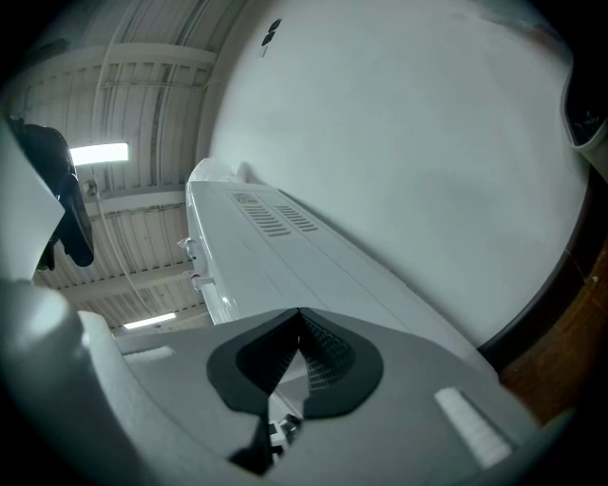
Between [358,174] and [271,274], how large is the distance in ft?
0.927

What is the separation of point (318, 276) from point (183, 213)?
2.773 m

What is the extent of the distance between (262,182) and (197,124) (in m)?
2.023

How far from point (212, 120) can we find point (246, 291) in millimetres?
1946

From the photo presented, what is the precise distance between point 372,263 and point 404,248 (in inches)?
3.02

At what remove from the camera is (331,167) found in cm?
34.2

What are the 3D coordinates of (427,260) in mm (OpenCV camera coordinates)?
(235, 39, 219)

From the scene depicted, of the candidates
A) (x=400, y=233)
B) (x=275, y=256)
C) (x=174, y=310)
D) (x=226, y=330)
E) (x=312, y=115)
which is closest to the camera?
(x=226, y=330)

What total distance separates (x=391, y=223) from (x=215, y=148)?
1.502 metres

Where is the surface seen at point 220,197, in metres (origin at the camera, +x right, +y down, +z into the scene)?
(-0.178, -0.092, 0.287)

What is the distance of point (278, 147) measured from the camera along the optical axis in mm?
474

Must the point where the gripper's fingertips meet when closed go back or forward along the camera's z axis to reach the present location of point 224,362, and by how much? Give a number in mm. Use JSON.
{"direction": "back", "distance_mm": 62}

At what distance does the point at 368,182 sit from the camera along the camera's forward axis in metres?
0.284

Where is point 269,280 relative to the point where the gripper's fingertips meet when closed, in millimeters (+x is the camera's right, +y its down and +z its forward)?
(-28, -9, 43)

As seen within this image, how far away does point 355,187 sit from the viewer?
1.002ft

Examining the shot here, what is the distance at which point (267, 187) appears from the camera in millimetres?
468

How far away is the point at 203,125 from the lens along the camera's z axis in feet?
4.185

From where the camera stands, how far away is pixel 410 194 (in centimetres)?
22.8

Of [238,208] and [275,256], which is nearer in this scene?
[275,256]

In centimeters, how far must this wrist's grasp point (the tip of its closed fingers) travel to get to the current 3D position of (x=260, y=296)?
4.4

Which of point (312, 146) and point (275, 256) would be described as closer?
point (275, 256)

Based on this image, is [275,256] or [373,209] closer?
[275,256]

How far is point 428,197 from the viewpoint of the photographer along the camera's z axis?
0.675ft

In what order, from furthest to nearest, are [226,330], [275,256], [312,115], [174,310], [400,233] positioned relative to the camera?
[174,310]
[312,115]
[400,233]
[275,256]
[226,330]

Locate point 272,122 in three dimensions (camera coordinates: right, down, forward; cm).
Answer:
(-12.1, -47.2, 48.4)

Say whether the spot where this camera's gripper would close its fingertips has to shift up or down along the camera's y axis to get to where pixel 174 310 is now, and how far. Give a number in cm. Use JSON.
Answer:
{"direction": "down", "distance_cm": 176.5}

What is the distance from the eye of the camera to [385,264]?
28.1 centimetres
